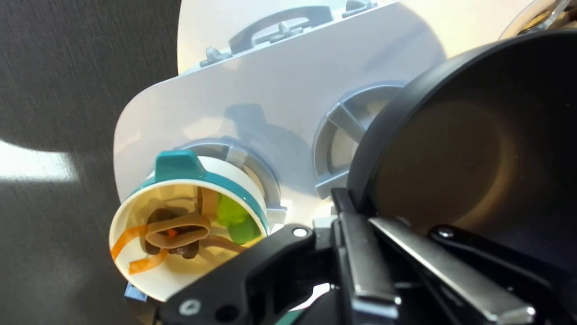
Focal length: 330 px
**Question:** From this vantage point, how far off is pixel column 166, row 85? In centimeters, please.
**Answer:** Somewhere near 29.1 cm.

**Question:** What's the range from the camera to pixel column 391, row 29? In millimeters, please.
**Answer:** Estimated at 281 mm.

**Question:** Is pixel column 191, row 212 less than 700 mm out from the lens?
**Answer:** Yes.

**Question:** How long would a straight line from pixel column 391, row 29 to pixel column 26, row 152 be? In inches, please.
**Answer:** That's roughly 74.6 in.

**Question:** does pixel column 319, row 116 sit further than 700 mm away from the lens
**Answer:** No.

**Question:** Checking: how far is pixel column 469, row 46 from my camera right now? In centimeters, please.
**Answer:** Maybe 28.9 cm.

